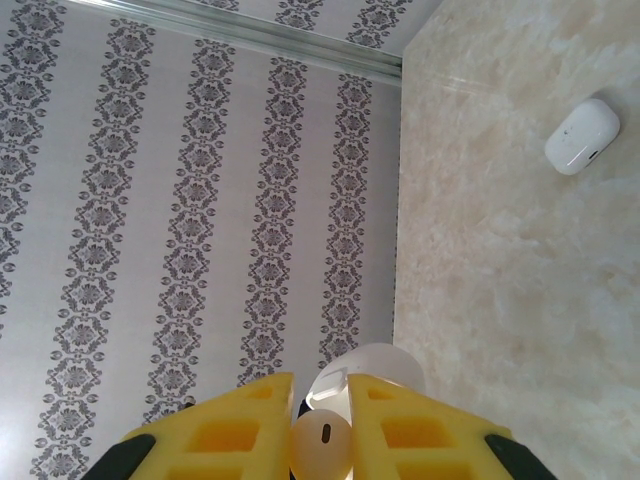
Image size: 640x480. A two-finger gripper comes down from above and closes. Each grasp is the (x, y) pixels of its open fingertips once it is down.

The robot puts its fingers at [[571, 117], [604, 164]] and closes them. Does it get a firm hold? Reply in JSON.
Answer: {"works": true}

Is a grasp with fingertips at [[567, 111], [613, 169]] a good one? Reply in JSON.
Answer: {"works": true}

